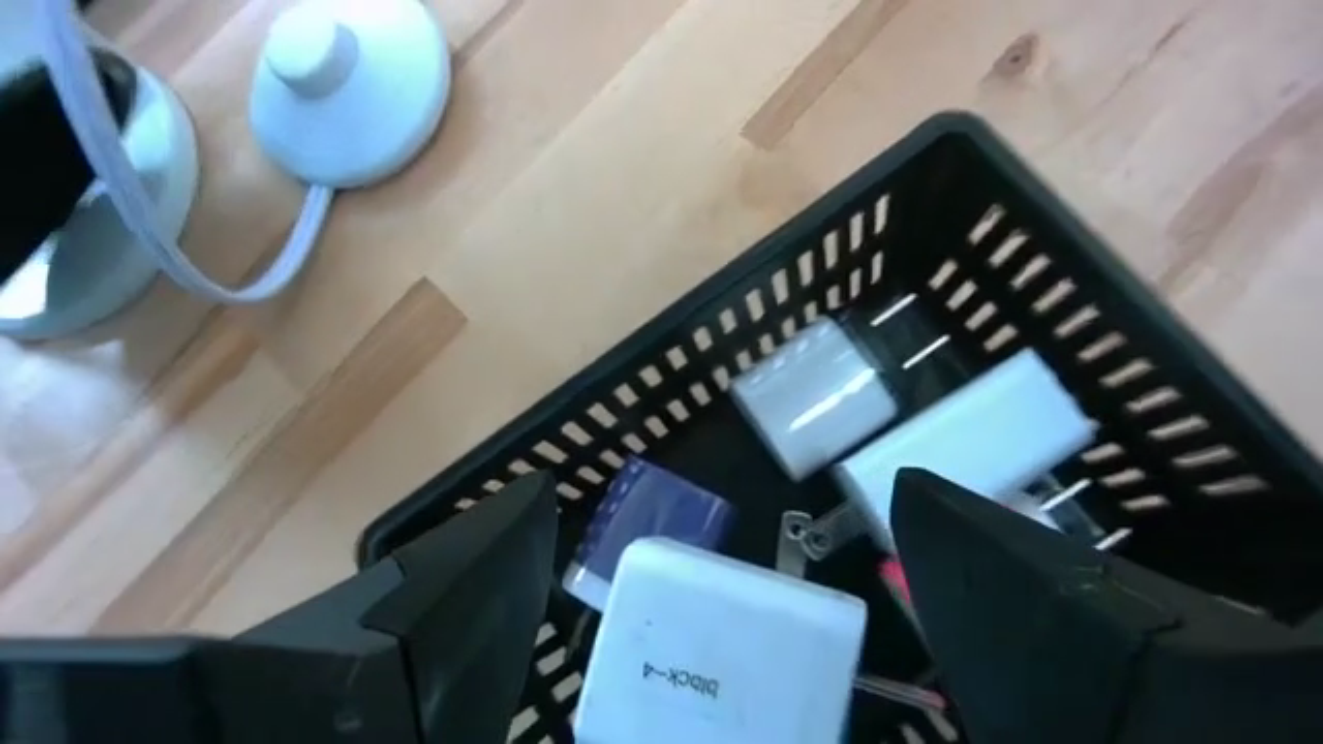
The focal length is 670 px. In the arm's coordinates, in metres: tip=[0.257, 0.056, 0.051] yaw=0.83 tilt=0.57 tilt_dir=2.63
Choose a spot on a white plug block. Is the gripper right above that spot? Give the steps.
White plug block: pixel (728, 647)
Where the gripper would land: (745, 504)
Gap right in the picture: about -0.002 m
Gap up in the picture: about -0.025 m
Picture right, in the arm's axes = (cos(yaw), sin(yaw)) = (cos(0.83), sin(0.83)) = (0.675, 0.738)
Picture up, in the arm's axes = (-sin(yaw), cos(yaw)) = (-0.738, 0.675)
Move = gap right * picture right + gap up * picture up = -0.002 * (0.675, 0.738) + (-0.025) * (-0.738, 0.675) = (0.017, -0.018) m
Target = tip + move = (0.257, 0.056) + (0.017, -0.018) = (0.274, 0.038) m
Length of the move = sqrt(0.017^2 + (-0.018)^2) = 0.025 m
Lined up (within 0.02 m)? 0.025 >= 0.02, so no
